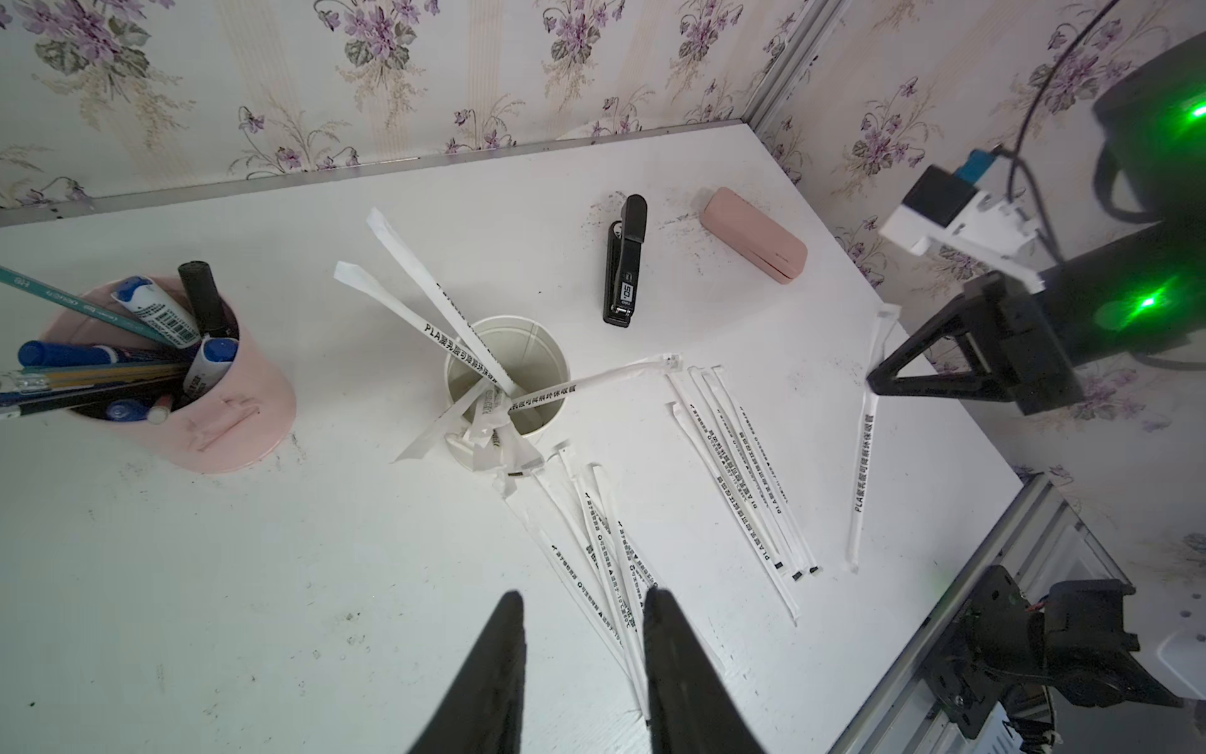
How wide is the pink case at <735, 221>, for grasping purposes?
roughly 7.1 cm
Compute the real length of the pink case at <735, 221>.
roughly 16.3 cm
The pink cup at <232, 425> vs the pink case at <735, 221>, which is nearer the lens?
the pink cup
